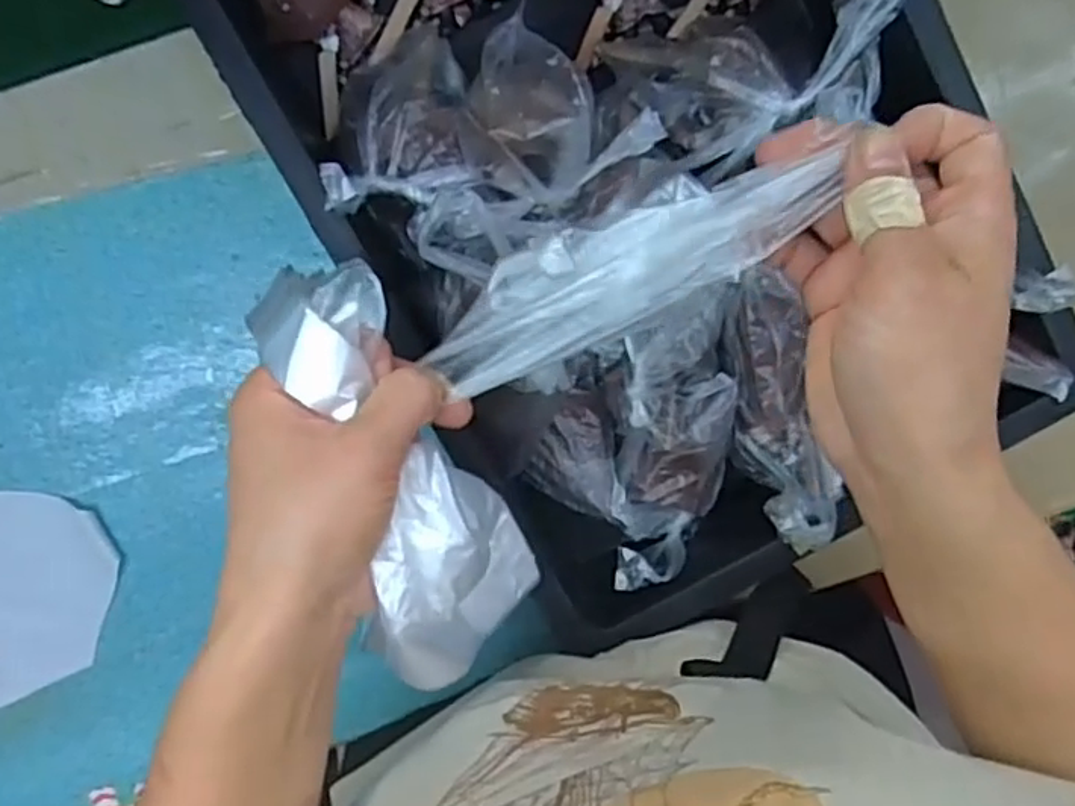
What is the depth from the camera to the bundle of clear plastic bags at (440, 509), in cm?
32.8
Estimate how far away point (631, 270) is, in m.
0.288
